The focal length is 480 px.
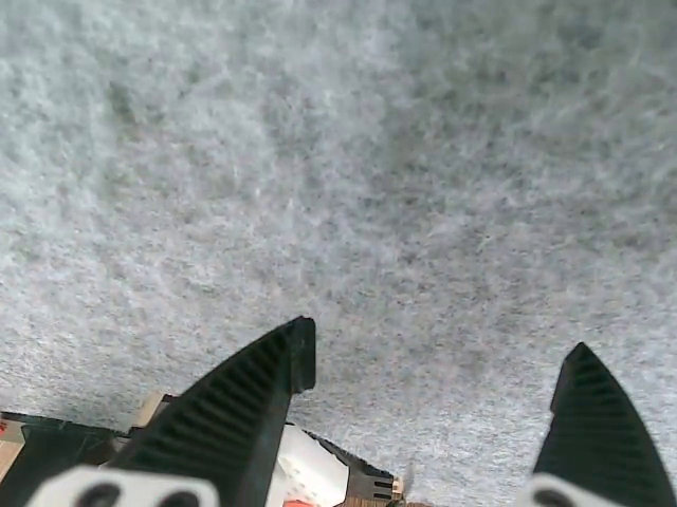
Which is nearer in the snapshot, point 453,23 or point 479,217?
point 453,23

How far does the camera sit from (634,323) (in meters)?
0.143

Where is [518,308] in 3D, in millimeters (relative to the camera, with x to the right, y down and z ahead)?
(52, 17, 146)

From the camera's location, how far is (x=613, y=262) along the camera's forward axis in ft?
0.419

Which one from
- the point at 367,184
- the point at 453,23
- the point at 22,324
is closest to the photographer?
the point at 453,23

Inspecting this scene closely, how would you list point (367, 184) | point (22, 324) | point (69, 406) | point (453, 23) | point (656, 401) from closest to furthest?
point (453, 23)
point (367, 184)
point (656, 401)
point (22, 324)
point (69, 406)

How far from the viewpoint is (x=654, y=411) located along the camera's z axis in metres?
0.172

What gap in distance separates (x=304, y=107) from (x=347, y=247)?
44mm

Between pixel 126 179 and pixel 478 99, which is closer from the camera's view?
pixel 478 99

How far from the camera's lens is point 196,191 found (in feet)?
0.439

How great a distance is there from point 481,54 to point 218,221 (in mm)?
84

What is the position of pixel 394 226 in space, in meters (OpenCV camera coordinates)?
(0.013, -0.008, 0.131)

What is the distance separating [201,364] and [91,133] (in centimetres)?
10.8

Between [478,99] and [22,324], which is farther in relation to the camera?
[22,324]

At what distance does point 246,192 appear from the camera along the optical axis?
0.131 metres

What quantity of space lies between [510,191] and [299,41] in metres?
0.061

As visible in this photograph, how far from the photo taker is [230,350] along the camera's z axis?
18.8 cm

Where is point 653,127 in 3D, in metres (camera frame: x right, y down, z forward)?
(0.065, -0.027, 0.101)

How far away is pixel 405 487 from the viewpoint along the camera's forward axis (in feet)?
0.846

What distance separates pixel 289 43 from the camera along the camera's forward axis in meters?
0.101

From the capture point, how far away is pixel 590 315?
0.470ft

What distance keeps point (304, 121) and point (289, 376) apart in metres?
0.061

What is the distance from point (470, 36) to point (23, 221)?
14.5cm
